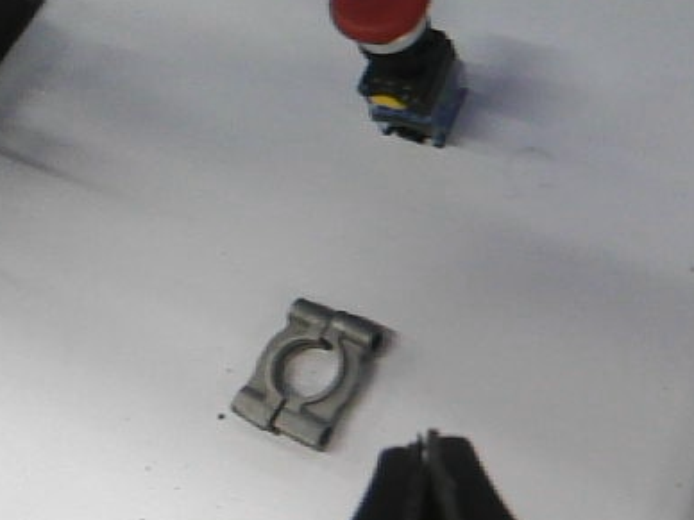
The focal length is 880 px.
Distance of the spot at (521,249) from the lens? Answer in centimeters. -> Depth: 34.6 cm.
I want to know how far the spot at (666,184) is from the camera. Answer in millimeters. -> That's 340 mm.
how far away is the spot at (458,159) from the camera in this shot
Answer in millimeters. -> The spot at (458,159) sits about 371 mm away.
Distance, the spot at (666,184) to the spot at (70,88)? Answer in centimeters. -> About 29.1 cm.
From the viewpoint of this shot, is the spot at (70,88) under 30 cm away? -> No.
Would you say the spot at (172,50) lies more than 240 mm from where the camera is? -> Yes.
